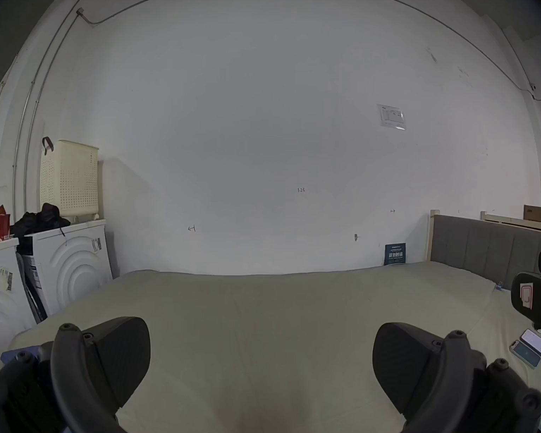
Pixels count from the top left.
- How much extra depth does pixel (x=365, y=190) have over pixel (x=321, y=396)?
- about 830 mm
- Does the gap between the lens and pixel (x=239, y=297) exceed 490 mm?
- yep
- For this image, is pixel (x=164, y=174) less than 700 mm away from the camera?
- nope
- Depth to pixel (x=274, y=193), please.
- about 1105 mm
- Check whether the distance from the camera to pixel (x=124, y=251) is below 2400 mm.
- yep
